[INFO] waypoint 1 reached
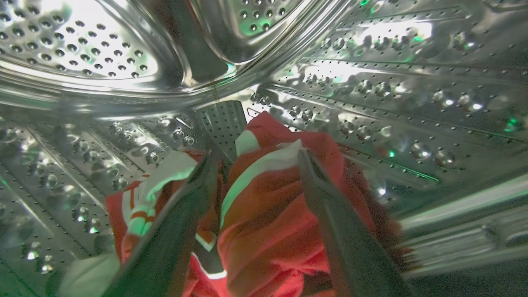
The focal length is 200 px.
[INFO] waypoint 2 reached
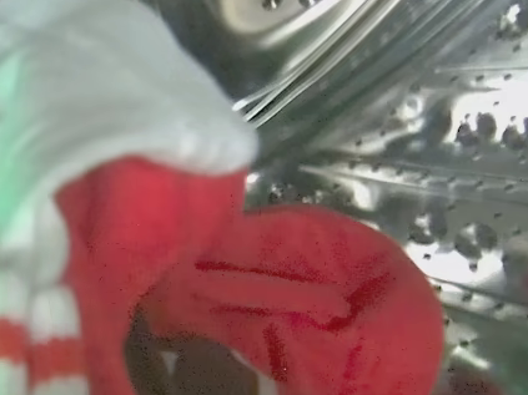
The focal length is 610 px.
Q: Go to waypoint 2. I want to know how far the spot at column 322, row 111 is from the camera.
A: 33.9 centimeters.
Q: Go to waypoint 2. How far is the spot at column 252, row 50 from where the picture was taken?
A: 32.3 centimeters.
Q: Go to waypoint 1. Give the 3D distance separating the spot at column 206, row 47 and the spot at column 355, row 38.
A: 19.5 centimeters.
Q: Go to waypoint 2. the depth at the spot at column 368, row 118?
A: 32.7 centimeters.
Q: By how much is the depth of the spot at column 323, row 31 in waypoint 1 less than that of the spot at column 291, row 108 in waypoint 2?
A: 6.7 centimeters.
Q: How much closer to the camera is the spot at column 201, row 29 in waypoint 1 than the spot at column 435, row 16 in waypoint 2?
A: 7.4 centimeters.
